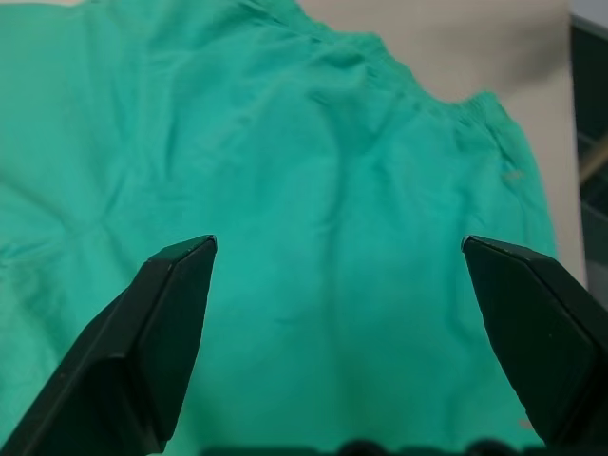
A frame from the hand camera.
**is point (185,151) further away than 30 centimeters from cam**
No

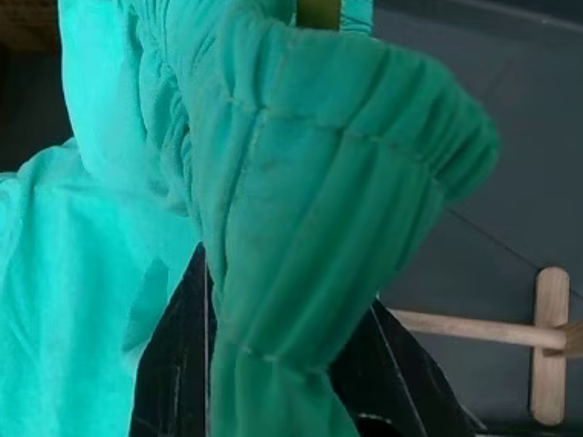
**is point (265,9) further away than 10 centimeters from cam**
No

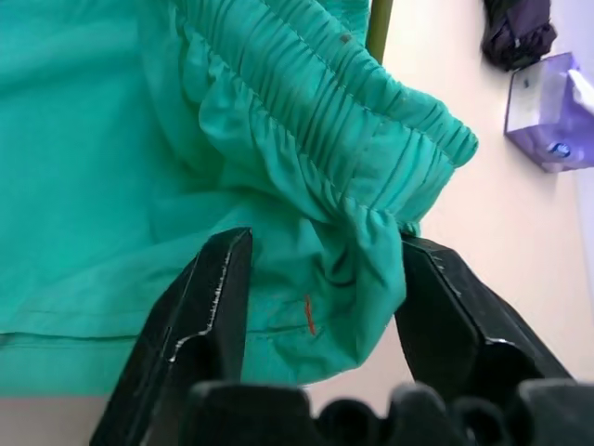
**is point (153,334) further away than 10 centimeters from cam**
No

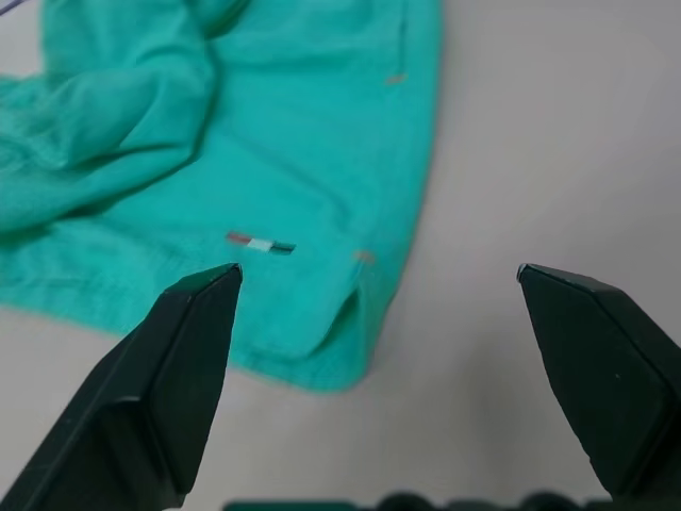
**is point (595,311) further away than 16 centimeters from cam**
No

